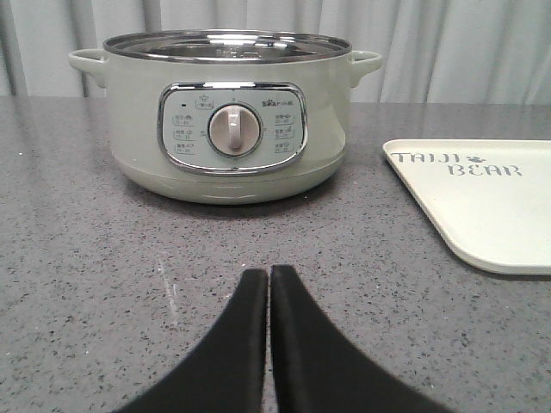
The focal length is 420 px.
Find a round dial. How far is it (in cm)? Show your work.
Pixel: (234, 126)
Edge pixels: (208, 129), (259, 129)
Size in the image = 259 − 208 = 51 px
Physical size ≈ 3.9 cm
Depth = focal length × physical size ÷ size in the image = 420 × 3.9 ÷ 51 = 32.1 cm
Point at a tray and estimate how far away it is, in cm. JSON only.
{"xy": [483, 191], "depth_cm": 42.4}
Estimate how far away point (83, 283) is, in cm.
29.3
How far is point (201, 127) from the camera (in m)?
0.33
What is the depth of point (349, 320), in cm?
26.4
